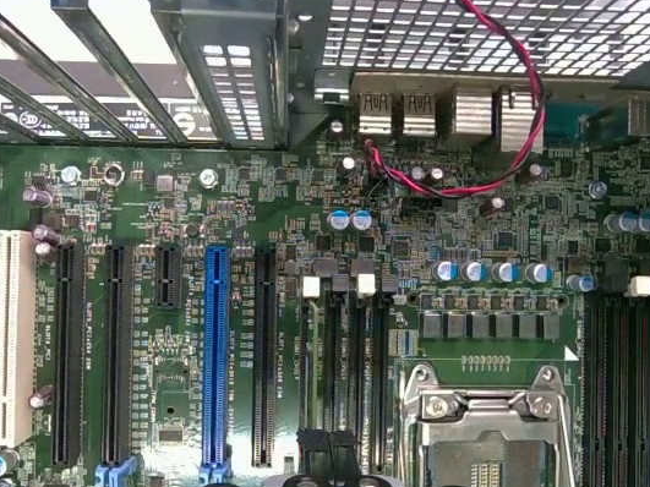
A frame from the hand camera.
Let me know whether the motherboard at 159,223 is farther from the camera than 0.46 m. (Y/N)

N

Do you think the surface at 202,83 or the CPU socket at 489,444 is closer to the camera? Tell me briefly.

I'd say the surface at 202,83.

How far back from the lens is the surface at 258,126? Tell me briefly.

0.180 m or so.

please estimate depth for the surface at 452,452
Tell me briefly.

I'd say 0.205 m.

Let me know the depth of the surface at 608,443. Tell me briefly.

The surface at 608,443 sits about 0.212 m away.

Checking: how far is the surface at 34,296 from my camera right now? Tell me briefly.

Looks like 0.196 m.

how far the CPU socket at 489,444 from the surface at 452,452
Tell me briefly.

Somewhere around 0.016 m.

